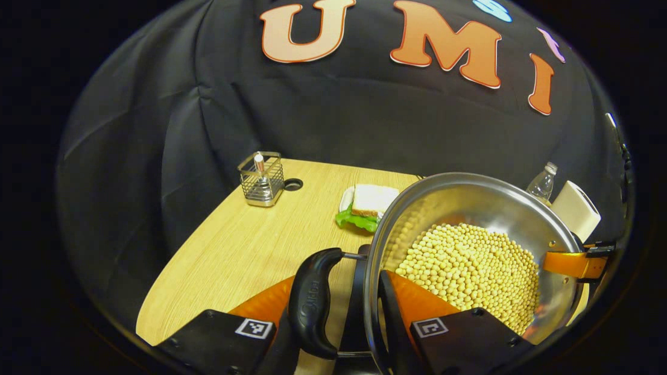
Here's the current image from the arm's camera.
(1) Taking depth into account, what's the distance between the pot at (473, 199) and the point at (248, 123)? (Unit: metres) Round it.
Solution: Around 0.69 metres.
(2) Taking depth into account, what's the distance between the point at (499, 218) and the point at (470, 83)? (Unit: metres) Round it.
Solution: Around 0.44 metres.
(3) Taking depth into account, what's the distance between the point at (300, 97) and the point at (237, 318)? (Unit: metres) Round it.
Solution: Around 0.59 metres.
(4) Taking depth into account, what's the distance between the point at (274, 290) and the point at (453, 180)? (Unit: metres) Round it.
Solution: Around 0.20 metres.
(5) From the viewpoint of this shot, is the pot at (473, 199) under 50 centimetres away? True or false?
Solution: True
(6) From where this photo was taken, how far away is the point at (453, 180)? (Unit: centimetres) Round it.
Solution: It's roughly 18 centimetres from the lens.
